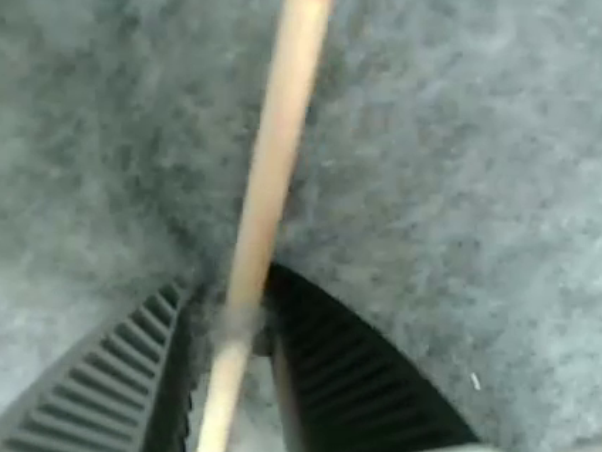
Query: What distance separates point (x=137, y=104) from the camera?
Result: Point (x=137, y=104) sits 9.7 cm from the camera.
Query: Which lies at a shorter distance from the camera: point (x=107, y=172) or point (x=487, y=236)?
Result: Looking at point (x=107, y=172) and point (x=487, y=236), the camera sits closer to point (x=107, y=172).
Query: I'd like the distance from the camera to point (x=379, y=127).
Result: By my estimate, point (x=379, y=127) is 10.8 cm from the camera.
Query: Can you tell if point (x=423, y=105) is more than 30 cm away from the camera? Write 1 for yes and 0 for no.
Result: 0
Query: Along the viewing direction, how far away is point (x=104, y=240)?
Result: The estimated depth of point (x=104, y=240) from the camera is 11.2 cm.
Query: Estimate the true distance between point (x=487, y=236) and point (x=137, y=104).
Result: Measured point to point, point (x=487, y=236) and point (x=137, y=104) are 7.2 cm apart.
